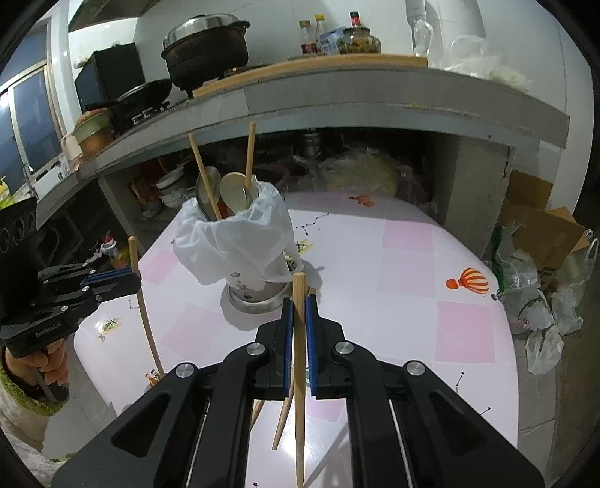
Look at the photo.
Query: which is deeper the surface at 288,407 or the surface at 175,140
[A] the surface at 175,140
[B] the surface at 288,407
Result: A
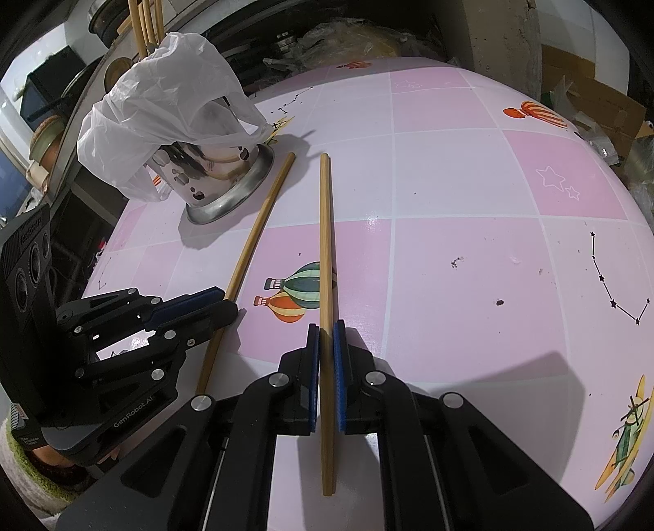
Query: which is deeper the surface at 261,184 or the surface at 413,368
[A] the surface at 413,368
[B] the surface at 261,184
Result: B
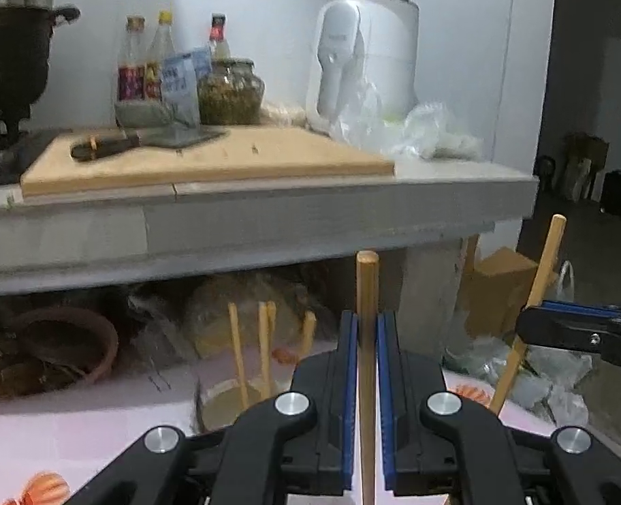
Query: which is deeper the surface at 407,83 or the surface at 54,341
[A] the surface at 407,83
[B] the surface at 54,341
Result: A
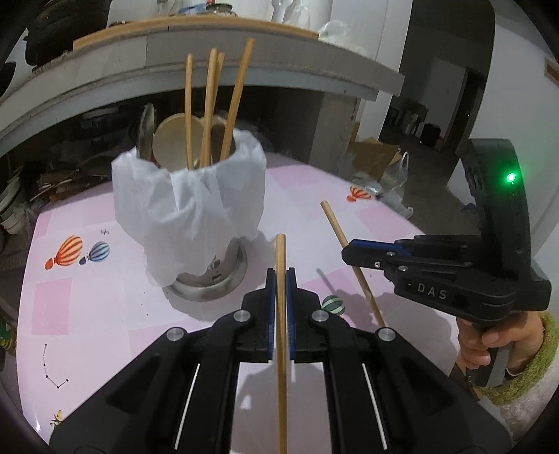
Query: which is deeper the surface at 144,201 or the surface at 104,167
[A] the surface at 144,201
[B] the surface at 104,167
Result: B
